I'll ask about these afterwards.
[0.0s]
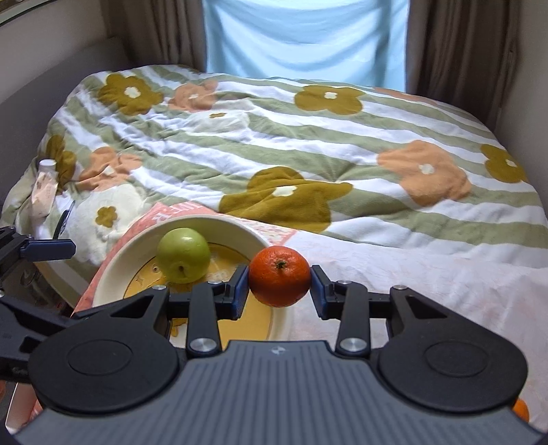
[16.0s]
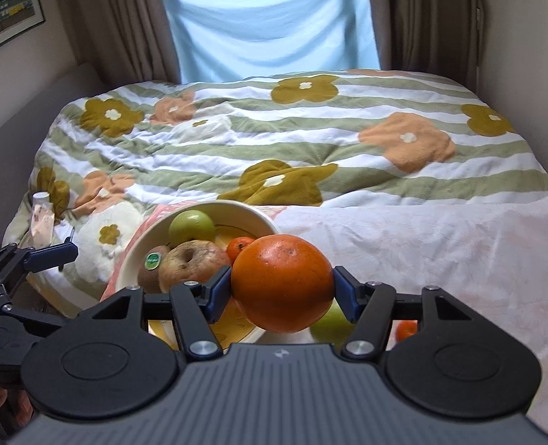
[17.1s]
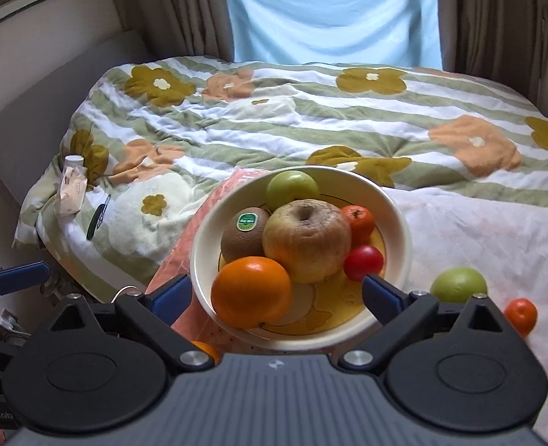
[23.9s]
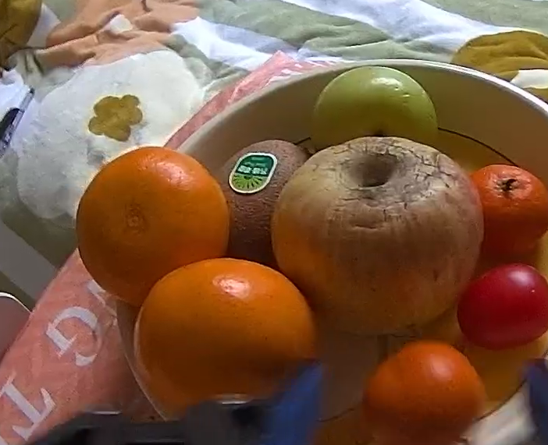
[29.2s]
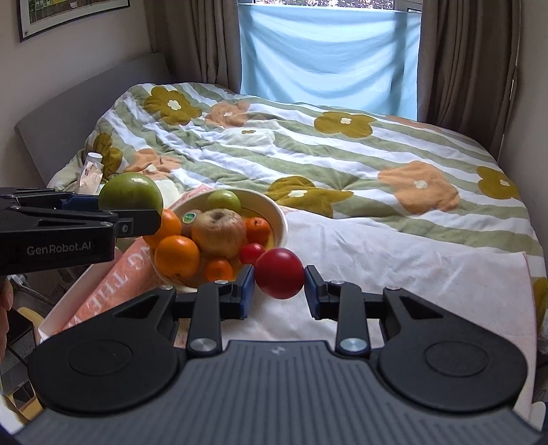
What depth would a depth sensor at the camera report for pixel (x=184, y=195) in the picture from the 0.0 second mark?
About 62.2 cm.
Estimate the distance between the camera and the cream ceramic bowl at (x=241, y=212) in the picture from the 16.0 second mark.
About 30.8 cm.
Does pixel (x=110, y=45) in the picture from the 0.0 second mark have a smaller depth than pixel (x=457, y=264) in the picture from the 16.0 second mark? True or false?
False.
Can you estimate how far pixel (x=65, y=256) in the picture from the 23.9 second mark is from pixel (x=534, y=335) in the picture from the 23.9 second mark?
About 55.2 cm.
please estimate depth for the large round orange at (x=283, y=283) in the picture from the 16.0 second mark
About 11.7 cm.
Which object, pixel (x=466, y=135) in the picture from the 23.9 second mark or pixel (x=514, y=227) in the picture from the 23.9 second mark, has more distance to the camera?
Pixel (x=466, y=135) in the picture from the 23.9 second mark.
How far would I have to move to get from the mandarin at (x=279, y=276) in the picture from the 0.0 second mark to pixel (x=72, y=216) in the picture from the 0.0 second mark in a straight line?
About 73.7 cm.
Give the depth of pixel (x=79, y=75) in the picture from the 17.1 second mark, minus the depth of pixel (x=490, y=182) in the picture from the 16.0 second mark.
40.9 cm.
